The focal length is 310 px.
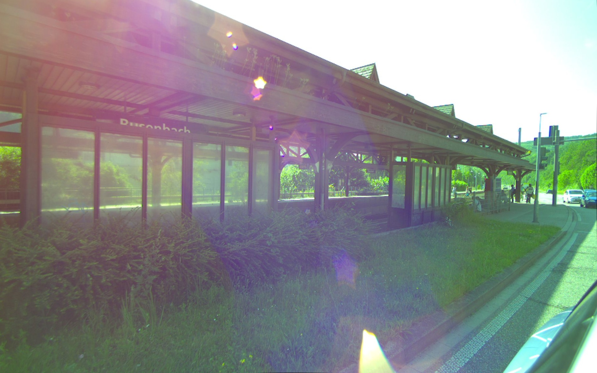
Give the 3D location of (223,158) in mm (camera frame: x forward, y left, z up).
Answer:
(5317, 1227, 405)

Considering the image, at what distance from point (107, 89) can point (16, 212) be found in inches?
532

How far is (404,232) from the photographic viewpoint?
8.88 m

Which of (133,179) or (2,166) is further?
(2,166)

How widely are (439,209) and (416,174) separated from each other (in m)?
2.43

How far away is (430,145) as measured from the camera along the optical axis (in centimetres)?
1164

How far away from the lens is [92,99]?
537 cm

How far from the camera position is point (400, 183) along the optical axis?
1097 centimetres

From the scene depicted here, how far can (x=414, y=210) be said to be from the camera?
10.7 metres

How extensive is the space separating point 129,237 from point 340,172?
111ft

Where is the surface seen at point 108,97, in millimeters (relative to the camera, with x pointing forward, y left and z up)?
(5122, 3090, 1369)

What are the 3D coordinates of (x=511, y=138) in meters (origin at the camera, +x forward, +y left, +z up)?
(23.20, -16.28, 3.19)

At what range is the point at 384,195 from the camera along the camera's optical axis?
34.3 meters

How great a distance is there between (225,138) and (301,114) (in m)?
1.53

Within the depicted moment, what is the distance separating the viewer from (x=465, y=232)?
27.7 ft

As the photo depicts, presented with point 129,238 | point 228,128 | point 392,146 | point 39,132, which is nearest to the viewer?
point 39,132

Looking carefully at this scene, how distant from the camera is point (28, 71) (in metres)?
3.72

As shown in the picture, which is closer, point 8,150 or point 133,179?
point 133,179

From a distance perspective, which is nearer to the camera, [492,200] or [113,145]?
[113,145]

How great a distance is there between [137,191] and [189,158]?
0.90 meters

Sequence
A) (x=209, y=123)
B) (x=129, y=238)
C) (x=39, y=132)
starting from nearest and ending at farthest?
(x=39, y=132)
(x=209, y=123)
(x=129, y=238)

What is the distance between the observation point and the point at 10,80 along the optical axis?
14.1ft

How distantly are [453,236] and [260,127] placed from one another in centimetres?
571
